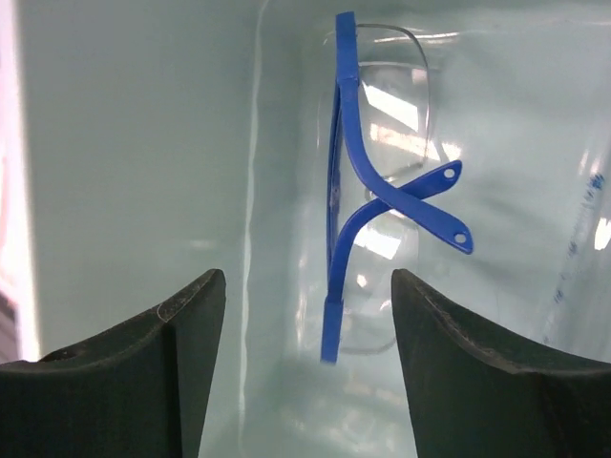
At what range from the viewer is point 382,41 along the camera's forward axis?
20.1 centimetres

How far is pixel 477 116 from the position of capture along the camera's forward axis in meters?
0.188

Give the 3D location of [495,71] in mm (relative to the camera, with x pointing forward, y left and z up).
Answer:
(182, -84, 70)

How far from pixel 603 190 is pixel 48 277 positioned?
0.684 feet

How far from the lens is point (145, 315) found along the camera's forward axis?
10.0cm

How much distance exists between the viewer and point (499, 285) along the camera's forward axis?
193 millimetres

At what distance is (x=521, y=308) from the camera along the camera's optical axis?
18.9cm

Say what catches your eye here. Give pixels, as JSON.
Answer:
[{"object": "blue-rimmed goggles", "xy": [348, 181]}]

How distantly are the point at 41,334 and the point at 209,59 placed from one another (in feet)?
0.385

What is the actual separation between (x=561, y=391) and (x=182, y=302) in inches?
3.39

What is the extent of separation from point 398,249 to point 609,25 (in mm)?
127

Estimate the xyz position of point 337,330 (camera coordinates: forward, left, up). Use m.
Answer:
(0.232, -0.018, -0.057)

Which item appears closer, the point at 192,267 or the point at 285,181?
the point at 192,267

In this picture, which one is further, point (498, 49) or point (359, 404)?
point (359, 404)

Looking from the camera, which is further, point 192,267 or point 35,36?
point 192,267

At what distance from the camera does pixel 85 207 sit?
0.133 m

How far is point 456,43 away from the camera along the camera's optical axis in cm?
18.7

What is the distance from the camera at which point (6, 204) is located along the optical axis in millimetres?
361
